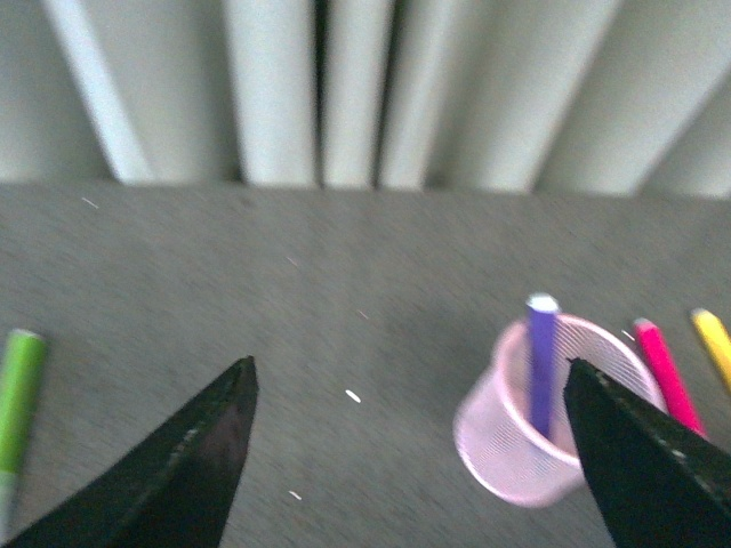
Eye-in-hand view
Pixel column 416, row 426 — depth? Approx. 32.7cm.
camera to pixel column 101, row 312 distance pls Approx. 35.5cm.
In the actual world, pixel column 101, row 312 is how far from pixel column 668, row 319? Approx. 50.0cm.
